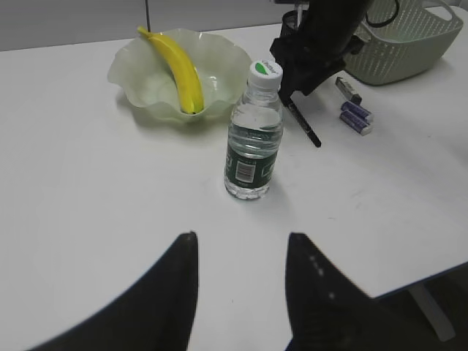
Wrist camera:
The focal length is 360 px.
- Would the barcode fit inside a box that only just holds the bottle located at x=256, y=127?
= yes
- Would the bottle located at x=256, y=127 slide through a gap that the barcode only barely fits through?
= no
